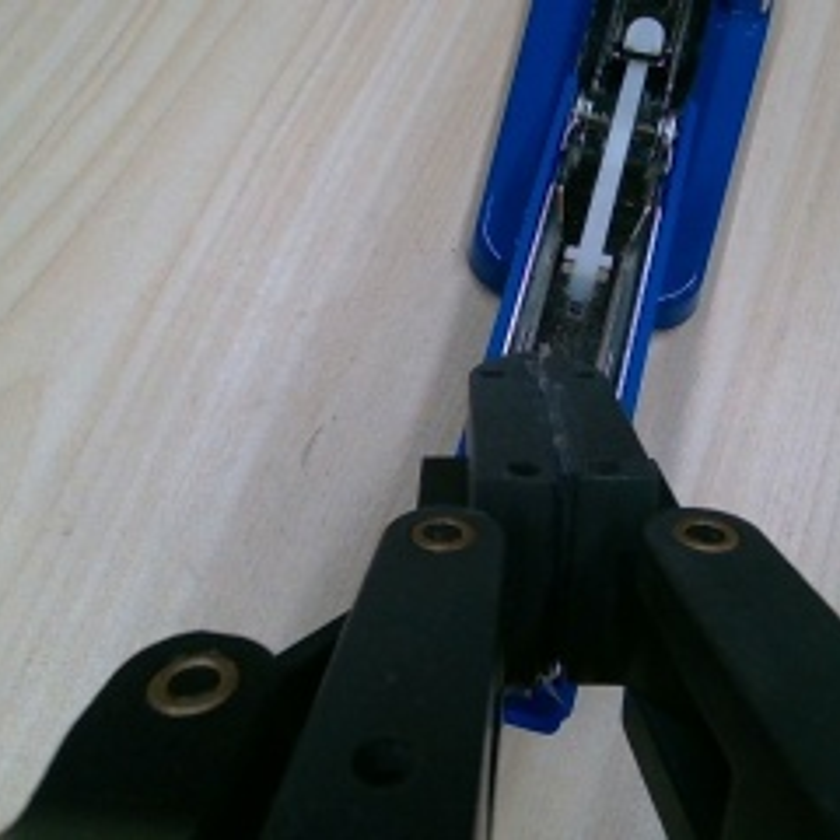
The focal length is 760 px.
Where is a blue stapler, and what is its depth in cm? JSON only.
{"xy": [635, 68], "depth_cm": 14.5}
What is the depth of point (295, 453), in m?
0.15
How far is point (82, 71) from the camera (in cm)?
18.4
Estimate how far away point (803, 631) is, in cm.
6.2
